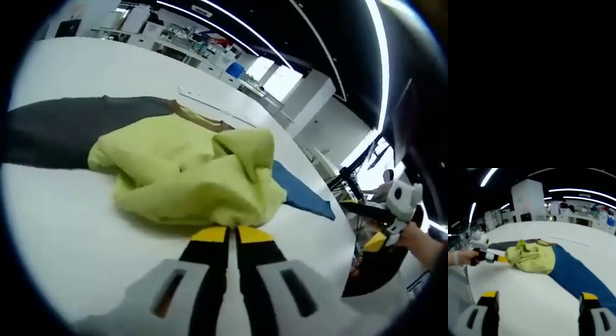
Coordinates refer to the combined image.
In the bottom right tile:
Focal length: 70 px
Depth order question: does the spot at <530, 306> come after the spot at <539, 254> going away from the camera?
nope
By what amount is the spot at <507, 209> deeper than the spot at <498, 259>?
177.2 inches
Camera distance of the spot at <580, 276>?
7.7 inches
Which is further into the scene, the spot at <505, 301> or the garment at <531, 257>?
the garment at <531, 257>
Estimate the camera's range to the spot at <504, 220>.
209.7 inches
